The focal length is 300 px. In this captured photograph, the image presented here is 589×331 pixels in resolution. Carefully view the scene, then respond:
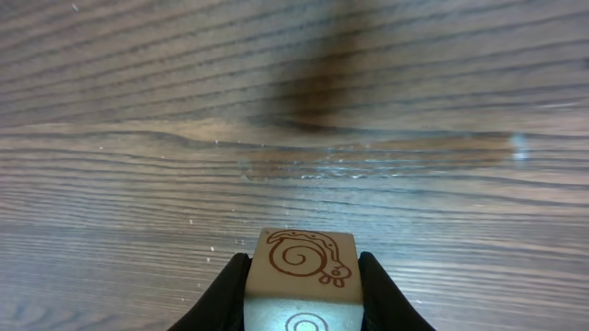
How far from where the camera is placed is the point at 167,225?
186 millimetres

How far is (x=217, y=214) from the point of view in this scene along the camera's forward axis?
0.175 meters

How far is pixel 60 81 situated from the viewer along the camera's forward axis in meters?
0.153

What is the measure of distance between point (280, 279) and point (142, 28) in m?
0.125

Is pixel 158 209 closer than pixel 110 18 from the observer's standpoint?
No

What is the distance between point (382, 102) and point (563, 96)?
6.9 centimetres

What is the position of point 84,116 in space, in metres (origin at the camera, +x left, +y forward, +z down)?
(0.114, 0.160, -0.027)

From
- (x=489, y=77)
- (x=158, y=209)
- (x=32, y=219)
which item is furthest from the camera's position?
(x=32, y=219)

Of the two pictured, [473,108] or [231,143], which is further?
[231,143]

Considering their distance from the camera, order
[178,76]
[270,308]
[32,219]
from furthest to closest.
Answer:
[32,219], [178,76], [270,308]

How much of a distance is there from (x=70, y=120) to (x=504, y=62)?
0.211 metres

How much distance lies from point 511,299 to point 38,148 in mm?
287

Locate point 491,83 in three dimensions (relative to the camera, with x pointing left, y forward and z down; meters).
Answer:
(-0.078, 0.118, -0.033)

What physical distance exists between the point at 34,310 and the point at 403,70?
35.3 cm

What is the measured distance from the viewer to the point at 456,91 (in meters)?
0.122

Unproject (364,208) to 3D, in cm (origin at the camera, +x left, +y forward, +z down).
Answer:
(-3.6, 15.5, 2.2)

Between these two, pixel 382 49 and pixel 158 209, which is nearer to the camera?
pixel 382 49

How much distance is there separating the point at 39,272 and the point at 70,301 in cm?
3.4

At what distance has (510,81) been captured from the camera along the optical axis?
0.382 ft

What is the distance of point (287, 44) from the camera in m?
0.125

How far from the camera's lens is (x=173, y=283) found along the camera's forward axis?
0.211 meters

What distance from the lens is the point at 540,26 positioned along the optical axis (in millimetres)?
107

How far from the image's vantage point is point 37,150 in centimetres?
17.7
